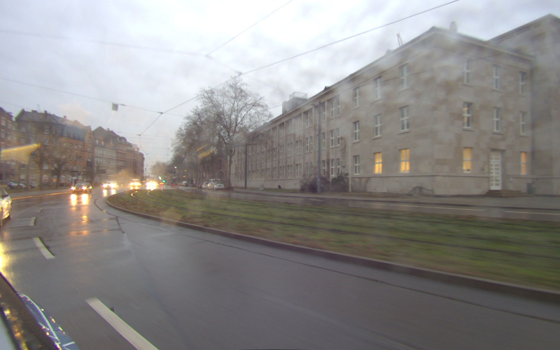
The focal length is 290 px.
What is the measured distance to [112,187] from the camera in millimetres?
56676

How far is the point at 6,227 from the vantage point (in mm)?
9917

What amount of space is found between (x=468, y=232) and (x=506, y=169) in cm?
2223

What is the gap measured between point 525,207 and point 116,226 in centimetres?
1886

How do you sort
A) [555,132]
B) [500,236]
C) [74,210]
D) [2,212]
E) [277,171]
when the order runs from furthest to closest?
[277,171]
[555,132]
[74,210]
[2,212]
[500,236]

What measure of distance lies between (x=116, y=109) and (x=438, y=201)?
2064 cm

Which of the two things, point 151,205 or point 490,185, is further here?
point 490,185

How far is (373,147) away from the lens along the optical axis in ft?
91.9

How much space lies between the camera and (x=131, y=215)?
1285 centimetres

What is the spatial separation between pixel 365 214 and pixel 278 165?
39.1 meters

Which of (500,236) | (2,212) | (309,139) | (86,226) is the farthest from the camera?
(309,139)

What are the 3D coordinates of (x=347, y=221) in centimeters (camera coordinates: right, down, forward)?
(246, 157, 993)

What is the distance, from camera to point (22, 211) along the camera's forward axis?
1565 cm

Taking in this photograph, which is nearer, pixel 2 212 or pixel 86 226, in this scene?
pixel 86 226

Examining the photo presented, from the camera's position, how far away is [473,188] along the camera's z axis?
75.1 ft

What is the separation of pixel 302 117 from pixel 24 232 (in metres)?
36.9

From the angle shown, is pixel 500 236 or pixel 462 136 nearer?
pixel 500 236

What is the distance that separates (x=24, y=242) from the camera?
7303mm

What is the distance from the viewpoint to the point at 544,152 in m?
25.4

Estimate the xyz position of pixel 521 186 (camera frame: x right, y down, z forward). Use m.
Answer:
(21.29, 1.04, 25.15)

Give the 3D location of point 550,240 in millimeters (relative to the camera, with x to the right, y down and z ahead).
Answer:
(6462, 1512, 6833)

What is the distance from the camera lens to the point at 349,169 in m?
31.6

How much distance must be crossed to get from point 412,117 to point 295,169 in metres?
23.2
